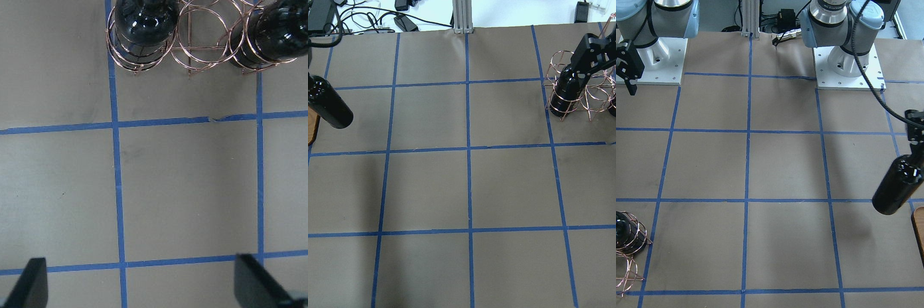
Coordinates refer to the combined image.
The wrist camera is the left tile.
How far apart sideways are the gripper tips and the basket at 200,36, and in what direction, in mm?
My estimate is 122 mm to the right.
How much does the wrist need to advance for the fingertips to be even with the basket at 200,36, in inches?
That'd be 13.8 in.
